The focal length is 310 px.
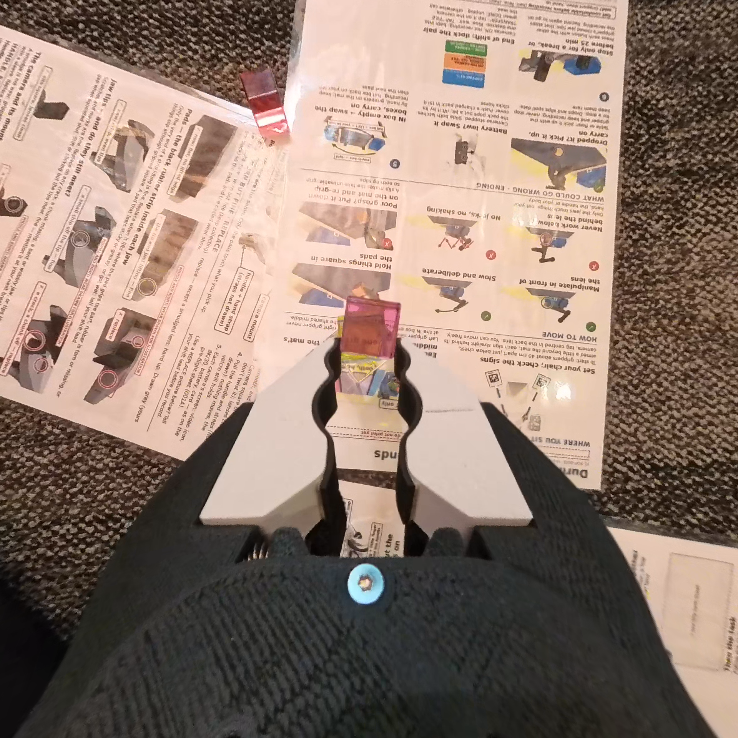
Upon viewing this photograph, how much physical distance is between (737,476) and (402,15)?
48.0cm

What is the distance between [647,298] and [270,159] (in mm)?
337

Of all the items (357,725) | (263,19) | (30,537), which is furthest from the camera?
(263,19)

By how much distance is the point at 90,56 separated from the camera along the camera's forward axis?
0.257m

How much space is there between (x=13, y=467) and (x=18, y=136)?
0.266 metres

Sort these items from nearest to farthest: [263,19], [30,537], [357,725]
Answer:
[357,725]
[30,537]
[263,19]

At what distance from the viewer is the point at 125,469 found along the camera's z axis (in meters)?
0.241

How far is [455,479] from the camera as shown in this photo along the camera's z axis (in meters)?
0.072

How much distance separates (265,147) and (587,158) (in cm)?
27.5

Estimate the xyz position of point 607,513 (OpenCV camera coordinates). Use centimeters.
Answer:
(19.2, 11.7, 25.0)

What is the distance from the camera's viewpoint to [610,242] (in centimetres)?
26.2

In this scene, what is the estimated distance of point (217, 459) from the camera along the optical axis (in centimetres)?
7.6

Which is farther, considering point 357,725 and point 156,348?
point 156,348

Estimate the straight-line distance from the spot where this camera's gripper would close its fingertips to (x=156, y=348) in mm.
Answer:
193

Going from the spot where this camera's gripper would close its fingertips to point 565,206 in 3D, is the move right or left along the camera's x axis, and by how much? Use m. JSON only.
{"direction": "right", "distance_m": 0.168}

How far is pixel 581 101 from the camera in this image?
0.269 meters

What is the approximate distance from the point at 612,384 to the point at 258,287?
302mm

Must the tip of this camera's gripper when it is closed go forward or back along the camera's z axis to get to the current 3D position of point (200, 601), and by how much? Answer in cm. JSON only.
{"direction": "back", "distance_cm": 10.5}

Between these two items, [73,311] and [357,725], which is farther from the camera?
[73,311]

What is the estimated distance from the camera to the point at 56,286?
0.809 feet

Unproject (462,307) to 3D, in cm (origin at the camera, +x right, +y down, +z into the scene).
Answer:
(7.8, -5.1, 25.6)

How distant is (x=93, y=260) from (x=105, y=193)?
0.185ft

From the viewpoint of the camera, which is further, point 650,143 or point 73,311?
point 650,143

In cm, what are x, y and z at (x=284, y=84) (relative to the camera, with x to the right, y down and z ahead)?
(-7.2, -24.0, 26.2)

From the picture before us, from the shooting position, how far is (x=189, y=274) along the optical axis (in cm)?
25.1

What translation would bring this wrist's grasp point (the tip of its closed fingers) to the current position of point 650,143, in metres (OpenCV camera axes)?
(0.245, -0.183, 0.117)

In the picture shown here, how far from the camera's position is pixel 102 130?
255mm
